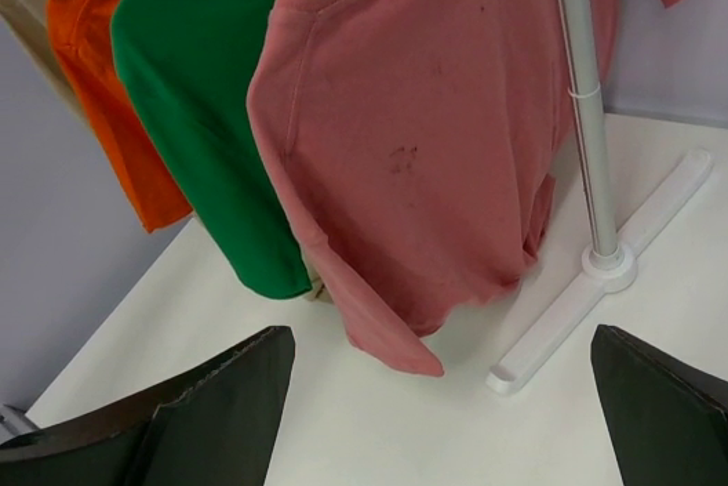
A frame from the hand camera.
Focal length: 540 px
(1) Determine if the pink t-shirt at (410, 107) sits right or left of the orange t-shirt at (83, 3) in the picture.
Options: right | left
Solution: right
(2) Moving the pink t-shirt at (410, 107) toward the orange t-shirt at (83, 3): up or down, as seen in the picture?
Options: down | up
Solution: up
